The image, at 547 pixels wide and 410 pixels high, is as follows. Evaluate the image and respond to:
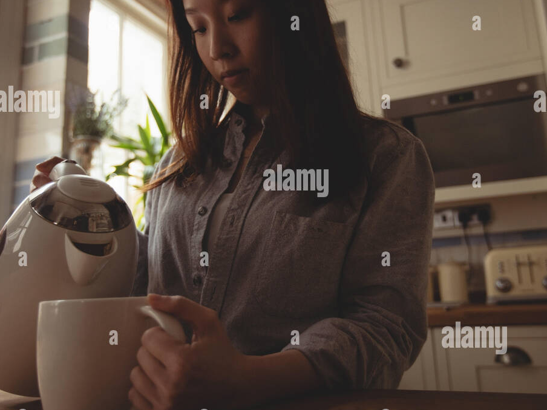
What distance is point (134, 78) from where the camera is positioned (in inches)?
99.6

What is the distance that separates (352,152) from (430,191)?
13 centimetres

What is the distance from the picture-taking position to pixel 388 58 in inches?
83.2

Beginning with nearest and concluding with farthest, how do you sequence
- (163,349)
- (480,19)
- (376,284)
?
(163,349) < (376,284) < (480,19)

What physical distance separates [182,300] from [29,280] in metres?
0.19

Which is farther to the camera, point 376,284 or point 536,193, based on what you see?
point 536,193

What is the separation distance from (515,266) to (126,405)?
66.8 inches

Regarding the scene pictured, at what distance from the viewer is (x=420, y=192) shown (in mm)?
696

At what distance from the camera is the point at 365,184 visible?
2.36 ft

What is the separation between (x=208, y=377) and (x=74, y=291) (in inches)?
7.6

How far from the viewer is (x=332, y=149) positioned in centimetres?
73

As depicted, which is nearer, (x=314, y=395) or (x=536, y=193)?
(x=314, y=395)

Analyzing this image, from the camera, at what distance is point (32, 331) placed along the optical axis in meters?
0.47

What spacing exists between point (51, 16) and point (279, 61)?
139 cm

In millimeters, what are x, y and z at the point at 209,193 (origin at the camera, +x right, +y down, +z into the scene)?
(-111, -20, 825)

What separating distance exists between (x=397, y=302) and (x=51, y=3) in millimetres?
1749

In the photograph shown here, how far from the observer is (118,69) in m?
2.41

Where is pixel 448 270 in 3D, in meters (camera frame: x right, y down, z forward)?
(0.74, 0.28, 1.96)

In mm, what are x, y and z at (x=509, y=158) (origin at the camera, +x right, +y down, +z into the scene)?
(946, -187, 1844)

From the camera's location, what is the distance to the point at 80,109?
1.65 m

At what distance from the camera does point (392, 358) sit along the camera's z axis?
591mm

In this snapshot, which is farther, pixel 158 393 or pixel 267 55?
pixel 267 55

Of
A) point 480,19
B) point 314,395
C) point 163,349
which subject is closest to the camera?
point 163,349
